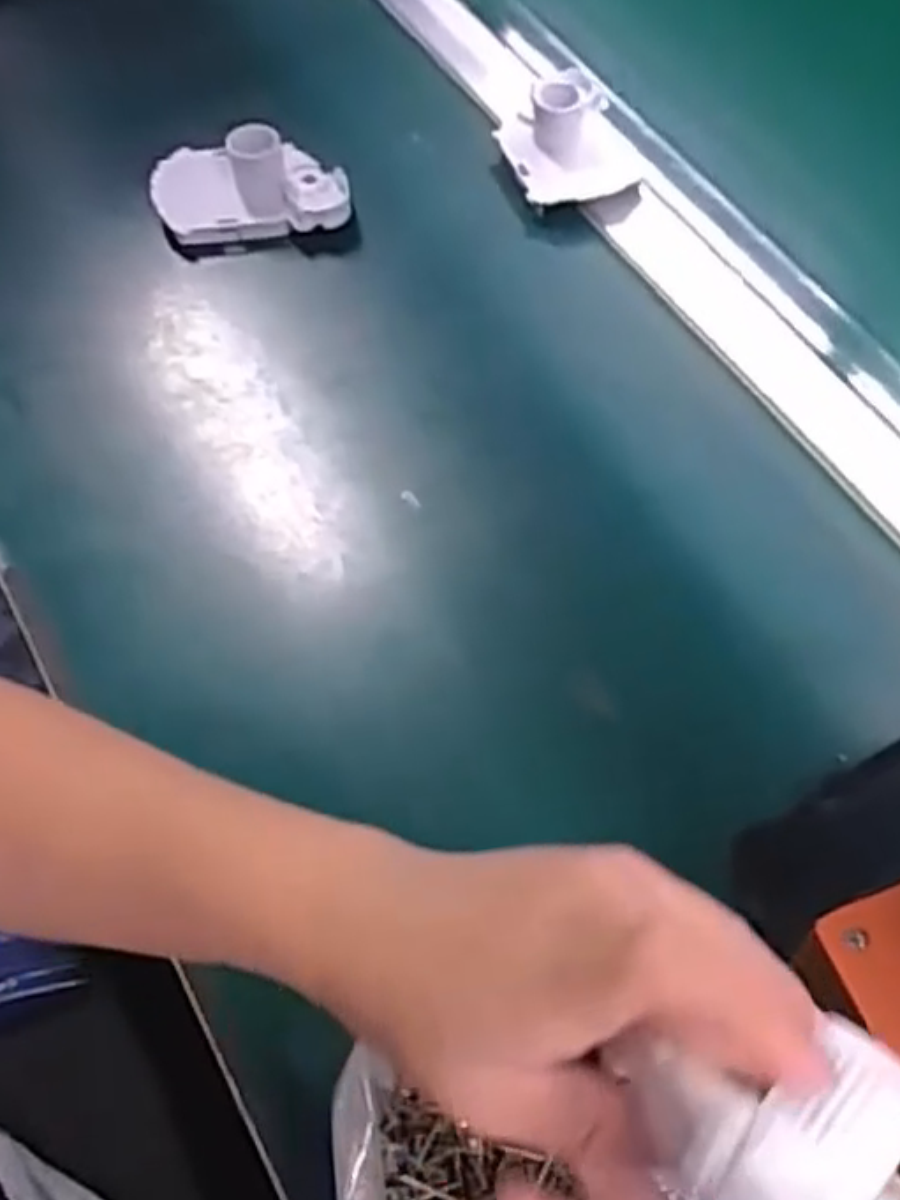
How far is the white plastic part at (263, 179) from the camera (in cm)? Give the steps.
Edge pixels: (150, 202), (346, 175)
Physical size ≈ 10.6 cm
Size in the image = √((346 - 150)² + (202 - 175)²) = 198 px
Focal length ≈ 1100 px
Distance from the camera = focal length · physical size / size in the image = 1100 · 10.6 / 198 = 58.9 cm
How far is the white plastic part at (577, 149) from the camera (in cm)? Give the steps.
Edge pixels: (536, 79), (602, 202)
Physical size ≈ 7.7 cm
Size in the image = √((602 - 536)² + (202 - 79)²) = 140 px
Distance from the camera = focal length · physical size / size in the image = 1100 · 7.7 / 140 = 60.5 cm
